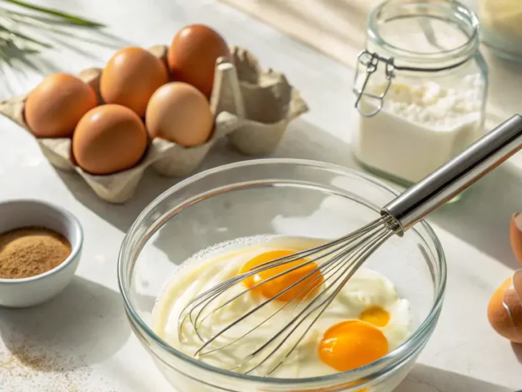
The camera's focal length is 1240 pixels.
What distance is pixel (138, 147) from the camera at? roughly 778 mm
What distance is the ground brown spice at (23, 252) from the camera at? roughly 728 mm
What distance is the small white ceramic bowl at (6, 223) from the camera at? roughly 743 mm
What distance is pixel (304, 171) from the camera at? roughly 742 mm
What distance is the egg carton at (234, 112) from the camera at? roughly 820 mm
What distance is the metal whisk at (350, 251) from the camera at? roughly 653 mm
